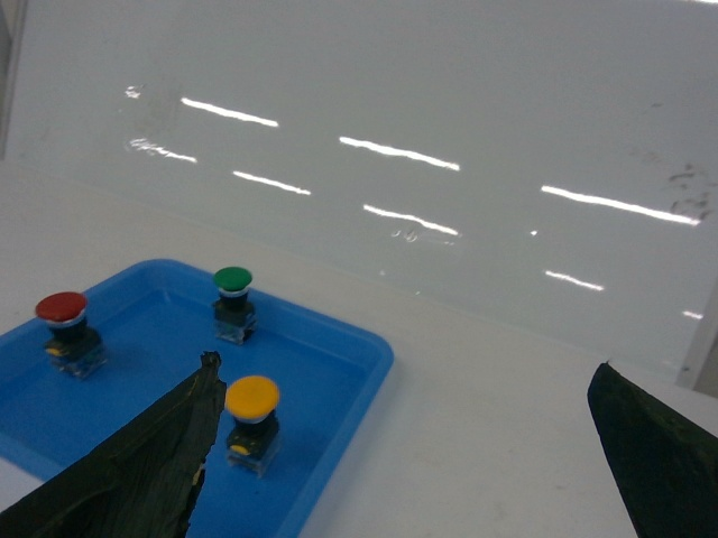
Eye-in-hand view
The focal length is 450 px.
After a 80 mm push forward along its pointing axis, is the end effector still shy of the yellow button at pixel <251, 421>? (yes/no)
yes

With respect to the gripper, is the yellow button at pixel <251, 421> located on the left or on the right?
left

